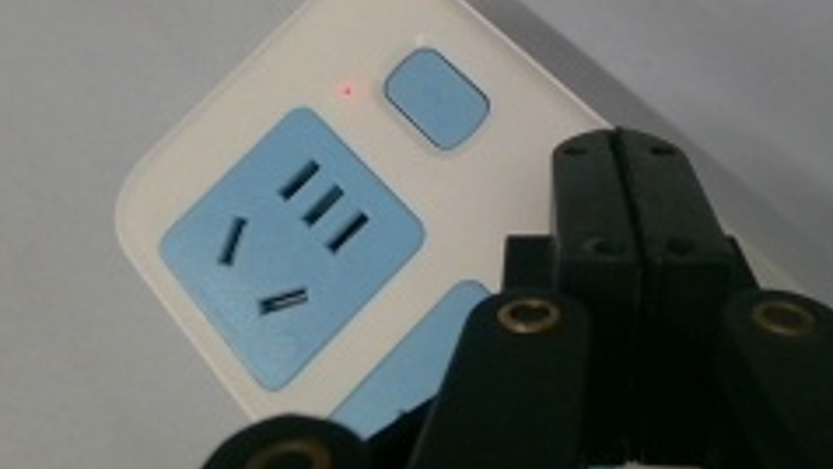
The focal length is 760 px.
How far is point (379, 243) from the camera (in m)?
0.117
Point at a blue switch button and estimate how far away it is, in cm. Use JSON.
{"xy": [435, 96], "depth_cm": 12.4}
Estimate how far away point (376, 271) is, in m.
0.116
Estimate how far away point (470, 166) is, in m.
0.119
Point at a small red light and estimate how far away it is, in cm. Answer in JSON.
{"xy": [344, 89], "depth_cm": 12.7}
